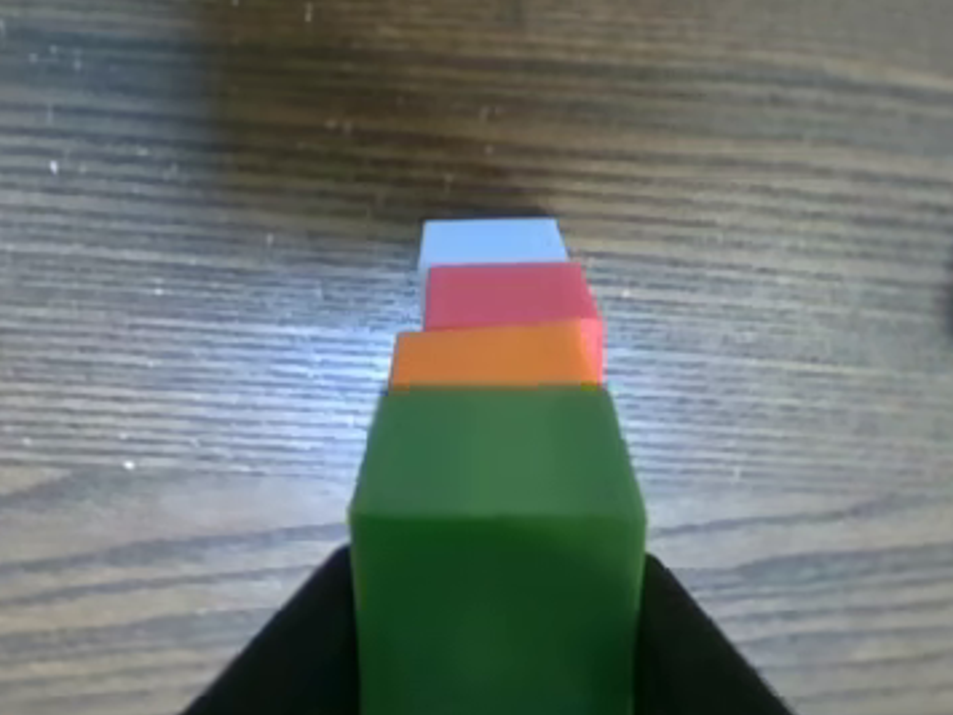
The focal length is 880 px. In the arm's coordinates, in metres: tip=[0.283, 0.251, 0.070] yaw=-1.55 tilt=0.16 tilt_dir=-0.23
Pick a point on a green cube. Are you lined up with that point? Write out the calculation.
Green cube: at (496, 550)
Where the gripper would land: (493, 599)
Gap right in the picture ≈ -0.001 m
Gap up in the picture ≈ 0.016 m
Picture right, in the arm's axes = (cos(yaw), sin(yaw)) = (cos(-1.55), sin(-1.55)) = (0.021, -1.000)
Picture up, in the arm's axes = (-sin(yaw), cos(yaw)) = (1.000, 0.021)
Move = gap right × picture right + gap up × picture up = -0.001 × (0.021, -1.000) + 0.016 × (1.000, 0.021) = (0.016, 0.001) m
Target = tip + move = (0.283, 0.251) + (0.016, 0.001) = (0.299, 0.252) m
Distance to move = √(0.016² + 0.001²) = 0.016 m
Lined up (within 0.02 m)? 0.016 < 0.02, so yes
